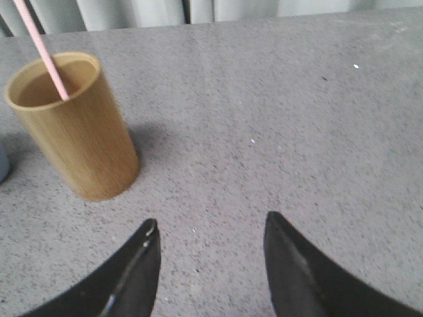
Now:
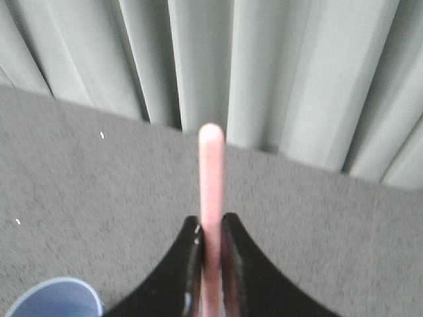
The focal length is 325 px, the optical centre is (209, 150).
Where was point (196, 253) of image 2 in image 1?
on the gripper
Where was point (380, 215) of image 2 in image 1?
[213, 39]
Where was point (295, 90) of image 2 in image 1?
out of view
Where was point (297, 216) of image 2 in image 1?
[151, 56]
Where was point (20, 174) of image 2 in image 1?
out of view
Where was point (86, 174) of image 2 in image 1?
out of view
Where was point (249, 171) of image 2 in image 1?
[110, 42]
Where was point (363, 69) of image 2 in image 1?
out of view
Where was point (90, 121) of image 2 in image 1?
out of view
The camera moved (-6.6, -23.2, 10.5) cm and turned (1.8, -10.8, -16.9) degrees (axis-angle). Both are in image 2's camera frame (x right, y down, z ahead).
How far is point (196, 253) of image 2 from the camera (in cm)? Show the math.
Same point in image 1: it moves with the camera, so can't triangulate
Estimated depth: about 8.7 cm
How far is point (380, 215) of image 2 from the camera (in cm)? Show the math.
Same point in image 1: (213, 39)
Lens distortion: small
With the camera's turn undone = (213, 39) rotated by (-1.8, 10.8, 16.9) degrees = (306, 62)
Parallax in y = 62 - 215 = -153 px
Pixels from centre = 62 - 150 = -88 px
Depth = (focal length * move down - pixels from centre * move ahead) / parallax = (325 * (-23.2) - (-88) * 10.5) / (-153) = (-7540 - (-924)) / (-153) = -6616 / (-153) = 43.2 cm
